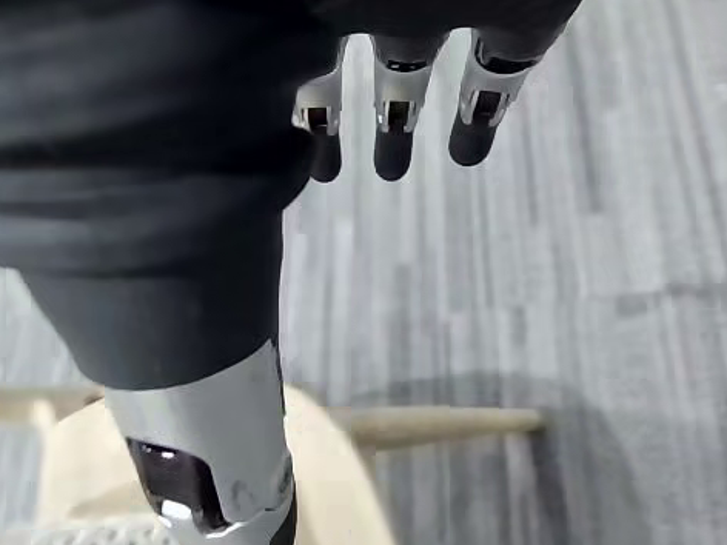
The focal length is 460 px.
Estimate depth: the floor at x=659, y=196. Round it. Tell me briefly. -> Its depth is about 57 cm.
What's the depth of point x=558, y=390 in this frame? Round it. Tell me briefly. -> It's roughly 57 cm from the lens.
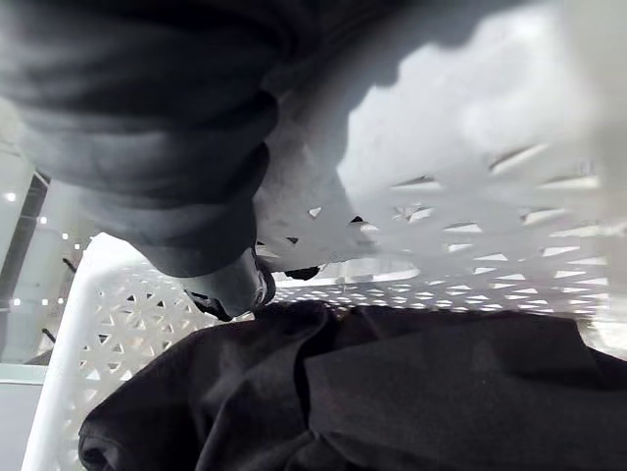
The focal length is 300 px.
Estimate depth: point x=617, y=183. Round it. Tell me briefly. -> Its depth is about 6 cm.
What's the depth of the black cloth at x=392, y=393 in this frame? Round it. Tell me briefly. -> It's roughly 13 cm from the lens.
